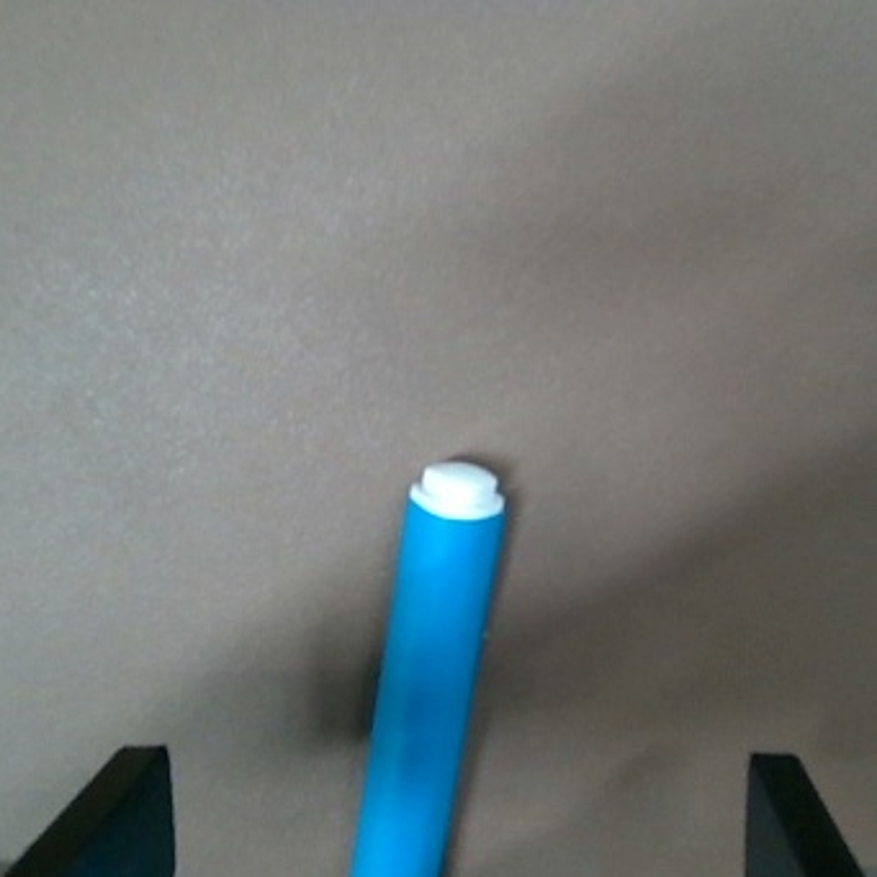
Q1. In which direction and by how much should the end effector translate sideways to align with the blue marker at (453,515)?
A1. From here, 0.2 centimetres to the left.

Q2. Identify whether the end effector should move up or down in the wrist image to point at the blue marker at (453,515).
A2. Go up to aim at the blue marker at (453,515).

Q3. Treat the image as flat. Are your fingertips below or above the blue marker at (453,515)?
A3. The fingertips appear below the blue marker at (453,515) in the image.

